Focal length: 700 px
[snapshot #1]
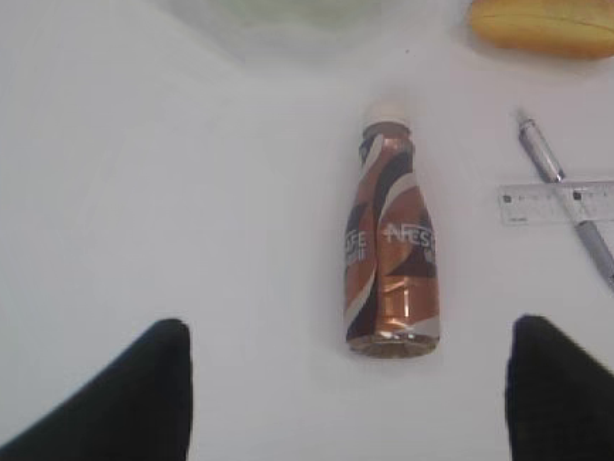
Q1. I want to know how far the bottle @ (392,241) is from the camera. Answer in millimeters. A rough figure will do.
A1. around 412 mm

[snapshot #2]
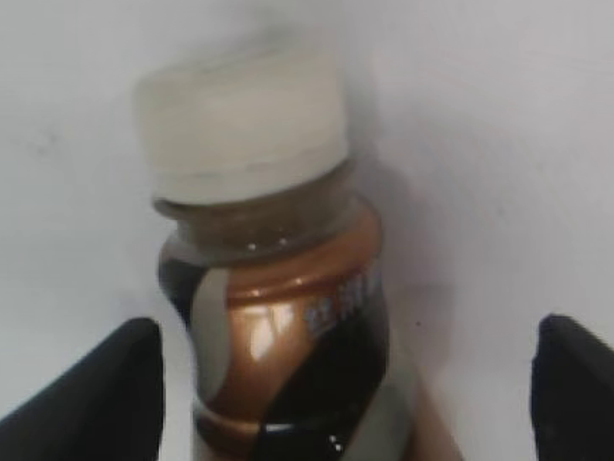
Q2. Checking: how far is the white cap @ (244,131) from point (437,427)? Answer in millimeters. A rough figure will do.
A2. around 66 mm

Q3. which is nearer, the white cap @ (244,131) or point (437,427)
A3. the white cap @ (244,131)

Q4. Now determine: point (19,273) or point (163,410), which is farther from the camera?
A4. point (19,273)

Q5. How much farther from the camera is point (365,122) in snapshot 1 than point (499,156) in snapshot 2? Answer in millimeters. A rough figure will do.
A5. 334 mm

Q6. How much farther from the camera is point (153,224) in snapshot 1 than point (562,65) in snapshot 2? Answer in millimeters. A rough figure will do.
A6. 340 mm

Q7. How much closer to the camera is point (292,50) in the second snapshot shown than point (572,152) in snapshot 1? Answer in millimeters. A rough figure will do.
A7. 370 mm

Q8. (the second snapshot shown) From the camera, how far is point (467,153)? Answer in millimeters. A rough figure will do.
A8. around 136 mm

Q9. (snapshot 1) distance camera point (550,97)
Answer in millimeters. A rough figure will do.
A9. around 514 mm

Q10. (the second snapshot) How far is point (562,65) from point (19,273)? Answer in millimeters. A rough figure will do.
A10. around 117 mm

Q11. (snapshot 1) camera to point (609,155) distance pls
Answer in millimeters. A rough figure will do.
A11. around 499 mm

